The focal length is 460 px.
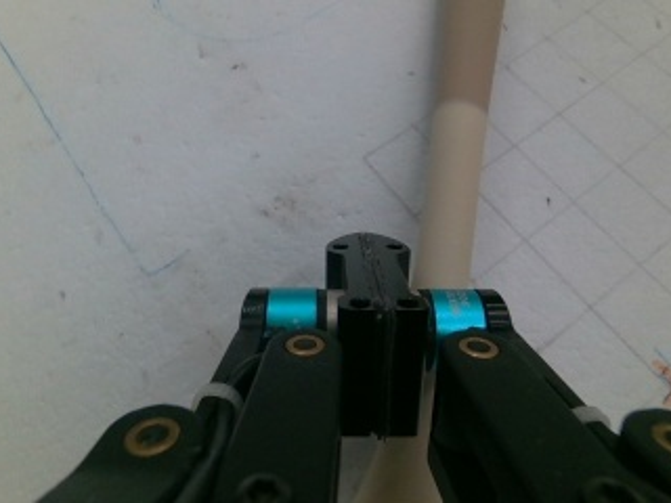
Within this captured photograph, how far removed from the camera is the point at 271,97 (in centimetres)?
14.5

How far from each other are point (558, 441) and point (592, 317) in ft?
0.252

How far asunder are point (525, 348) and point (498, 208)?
0.207 ft

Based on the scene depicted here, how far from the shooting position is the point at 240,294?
12.1 centimetres

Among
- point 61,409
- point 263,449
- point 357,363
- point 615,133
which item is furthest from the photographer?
point 615,133

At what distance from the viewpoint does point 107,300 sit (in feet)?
0.392

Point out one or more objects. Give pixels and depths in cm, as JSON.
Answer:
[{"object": "spoon handle", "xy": [456, 158], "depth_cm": 13.5}]

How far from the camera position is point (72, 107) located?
0.469ft

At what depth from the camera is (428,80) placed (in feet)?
0.485

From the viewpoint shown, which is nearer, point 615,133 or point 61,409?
point 61,409

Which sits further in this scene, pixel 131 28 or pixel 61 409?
pixel 131 28

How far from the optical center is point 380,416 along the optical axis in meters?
0.079

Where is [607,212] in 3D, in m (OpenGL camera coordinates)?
(0.076, 0.011, -0.130)

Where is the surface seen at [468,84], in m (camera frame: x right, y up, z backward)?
(0.042, 0.053, -0.145)

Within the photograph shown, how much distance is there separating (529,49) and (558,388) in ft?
0.418

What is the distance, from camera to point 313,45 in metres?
0.153

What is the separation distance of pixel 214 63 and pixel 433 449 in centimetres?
13.4

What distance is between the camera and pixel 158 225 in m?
0.128
